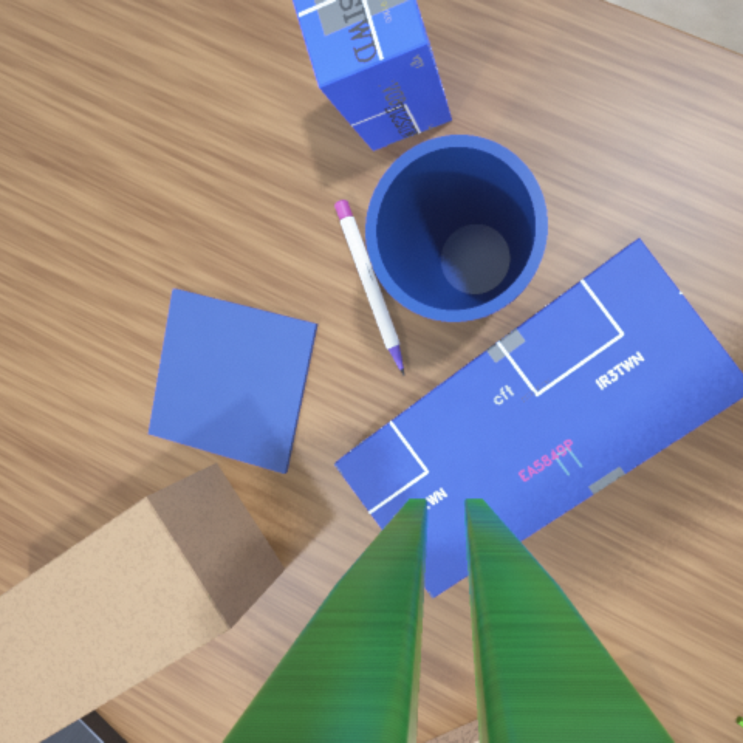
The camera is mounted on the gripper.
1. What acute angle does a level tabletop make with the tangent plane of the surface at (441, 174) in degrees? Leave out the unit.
88
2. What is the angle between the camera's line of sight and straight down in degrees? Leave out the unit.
16
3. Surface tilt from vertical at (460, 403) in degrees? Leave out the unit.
90
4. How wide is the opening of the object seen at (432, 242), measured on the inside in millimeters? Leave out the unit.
57
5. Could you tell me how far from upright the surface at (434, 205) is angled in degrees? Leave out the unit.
6
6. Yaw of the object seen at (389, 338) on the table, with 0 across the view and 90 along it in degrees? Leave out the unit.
69
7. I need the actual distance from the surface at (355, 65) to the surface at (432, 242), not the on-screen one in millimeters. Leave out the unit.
92
